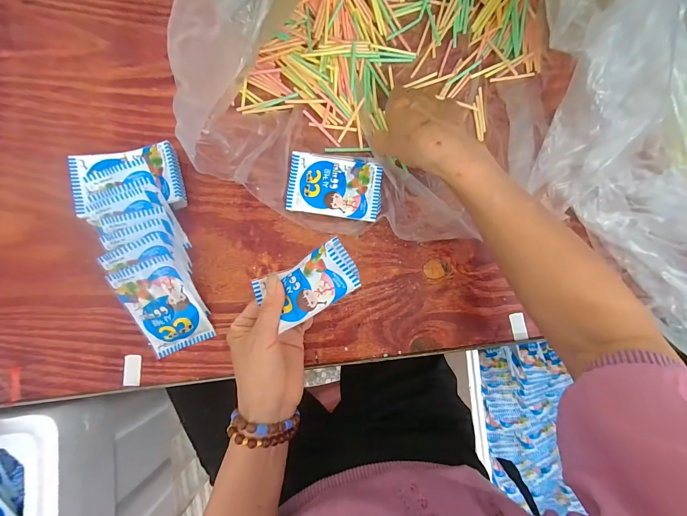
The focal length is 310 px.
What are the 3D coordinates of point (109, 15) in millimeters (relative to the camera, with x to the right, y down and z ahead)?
(-304, -315, 407)

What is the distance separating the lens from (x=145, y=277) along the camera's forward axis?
317mm

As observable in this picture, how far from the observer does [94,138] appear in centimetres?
37.1

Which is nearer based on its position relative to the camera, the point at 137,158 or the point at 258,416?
the point at 258,416

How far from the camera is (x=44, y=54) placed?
15.04 inches

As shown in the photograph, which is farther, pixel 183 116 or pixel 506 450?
pixel 506 450

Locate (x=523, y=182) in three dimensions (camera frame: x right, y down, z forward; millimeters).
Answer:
(209, -88, 363)

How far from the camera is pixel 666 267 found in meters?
0.34

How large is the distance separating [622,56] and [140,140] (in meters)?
0.52

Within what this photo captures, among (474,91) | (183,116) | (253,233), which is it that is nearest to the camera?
(183,116)

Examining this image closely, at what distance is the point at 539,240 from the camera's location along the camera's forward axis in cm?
26.2

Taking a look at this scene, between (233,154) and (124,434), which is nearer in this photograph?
(233,154)

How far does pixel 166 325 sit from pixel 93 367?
98 millimetres

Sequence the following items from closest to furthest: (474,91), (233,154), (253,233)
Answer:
(233,154) < (253,233) < (474,91)

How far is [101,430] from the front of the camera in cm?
37.2

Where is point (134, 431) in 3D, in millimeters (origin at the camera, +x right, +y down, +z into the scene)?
(-288, 239, 431)

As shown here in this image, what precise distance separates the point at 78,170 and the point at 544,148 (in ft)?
1.67

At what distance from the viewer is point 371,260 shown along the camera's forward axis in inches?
14.64

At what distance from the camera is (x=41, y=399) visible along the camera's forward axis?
1.084ft

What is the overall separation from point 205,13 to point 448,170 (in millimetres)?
225

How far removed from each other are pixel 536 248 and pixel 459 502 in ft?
0.70

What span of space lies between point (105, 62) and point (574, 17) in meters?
0.53

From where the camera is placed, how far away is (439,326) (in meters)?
0.36
